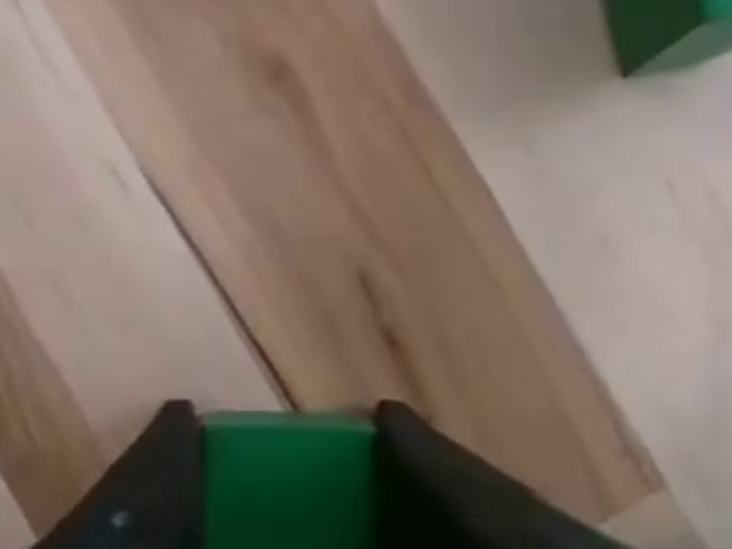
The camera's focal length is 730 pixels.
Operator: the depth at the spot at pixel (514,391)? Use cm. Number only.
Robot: 10.2
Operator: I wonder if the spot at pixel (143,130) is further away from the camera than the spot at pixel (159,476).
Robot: Yes.
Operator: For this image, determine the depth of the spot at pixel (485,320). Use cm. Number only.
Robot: 10.1
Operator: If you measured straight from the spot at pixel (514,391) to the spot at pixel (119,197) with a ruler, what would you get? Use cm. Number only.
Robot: 6.0
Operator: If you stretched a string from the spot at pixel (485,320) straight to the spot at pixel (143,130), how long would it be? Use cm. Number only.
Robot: 5.3
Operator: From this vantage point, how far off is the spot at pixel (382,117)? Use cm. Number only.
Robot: 10.0
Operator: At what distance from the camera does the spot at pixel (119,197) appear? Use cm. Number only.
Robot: 9.6
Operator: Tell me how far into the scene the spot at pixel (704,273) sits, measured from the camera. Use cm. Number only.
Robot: 10.5
